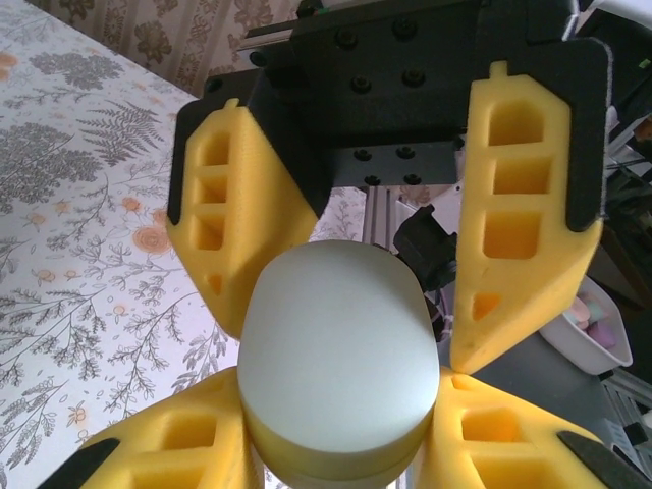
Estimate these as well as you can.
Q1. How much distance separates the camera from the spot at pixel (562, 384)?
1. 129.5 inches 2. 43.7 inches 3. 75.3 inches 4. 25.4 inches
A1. 4

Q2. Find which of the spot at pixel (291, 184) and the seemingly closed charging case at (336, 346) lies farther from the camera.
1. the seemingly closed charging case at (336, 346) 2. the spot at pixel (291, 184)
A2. 2

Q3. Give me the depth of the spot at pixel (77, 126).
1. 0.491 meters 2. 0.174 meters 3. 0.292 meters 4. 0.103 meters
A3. 1

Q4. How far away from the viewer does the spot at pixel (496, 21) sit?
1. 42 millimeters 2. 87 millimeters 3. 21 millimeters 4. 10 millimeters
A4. 2

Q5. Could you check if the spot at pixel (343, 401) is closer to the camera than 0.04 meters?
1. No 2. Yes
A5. 1

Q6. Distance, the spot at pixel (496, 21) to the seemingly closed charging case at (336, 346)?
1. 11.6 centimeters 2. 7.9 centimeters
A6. 2

